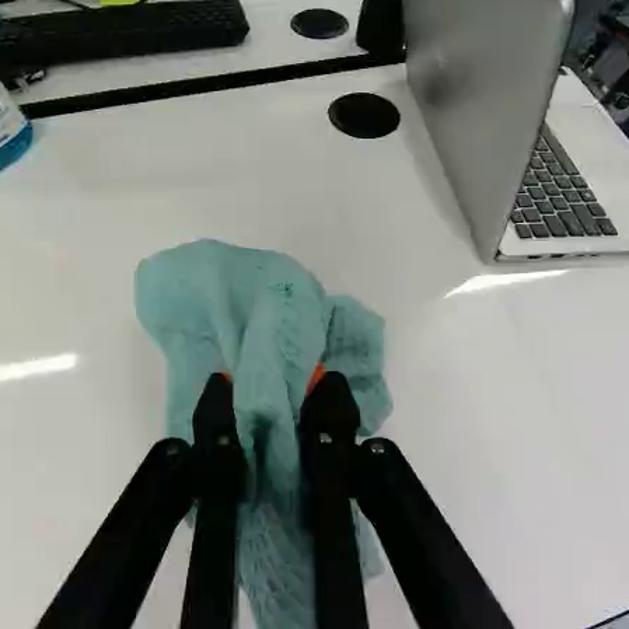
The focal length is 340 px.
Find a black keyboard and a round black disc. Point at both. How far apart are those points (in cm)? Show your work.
Black keyboard: at (119, 37), depth: about 45.3 cm
Round black disc: at (364, 115), depth: about 41.5 cm
Offset across the image: about 35.0 cm
Depth offset = 45.3 - 41.5 = 3.8 cm
Distance = sqrt(offset across the image^2 + depth offset^2) = sqrt(35.0^2 + 3.8^2) = 35.2 cm
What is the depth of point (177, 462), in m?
0.12
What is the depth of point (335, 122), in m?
0.41
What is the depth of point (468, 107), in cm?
26.8
